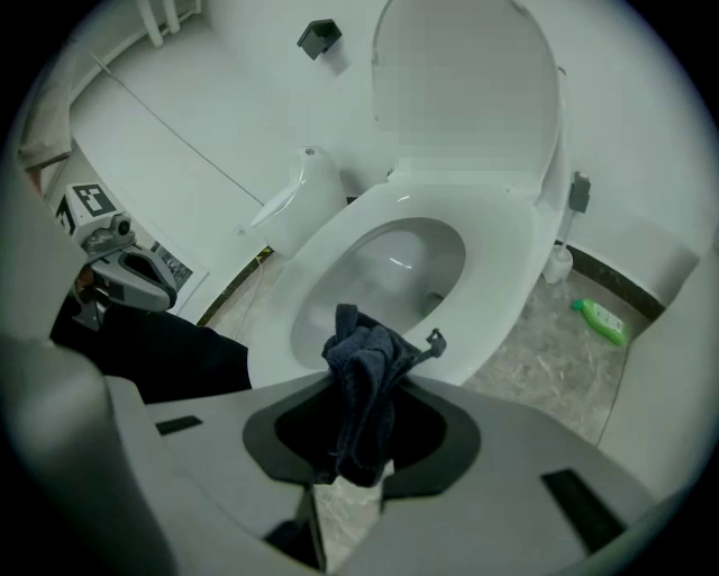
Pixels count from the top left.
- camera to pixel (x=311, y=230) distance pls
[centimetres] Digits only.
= 99.4
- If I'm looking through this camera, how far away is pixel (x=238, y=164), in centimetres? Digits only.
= 109.3
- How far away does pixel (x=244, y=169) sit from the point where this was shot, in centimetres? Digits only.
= 113.9
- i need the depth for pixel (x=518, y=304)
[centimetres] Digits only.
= 11.3
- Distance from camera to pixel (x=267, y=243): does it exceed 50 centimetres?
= yes
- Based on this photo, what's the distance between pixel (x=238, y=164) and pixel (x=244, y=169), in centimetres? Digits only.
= 6.6
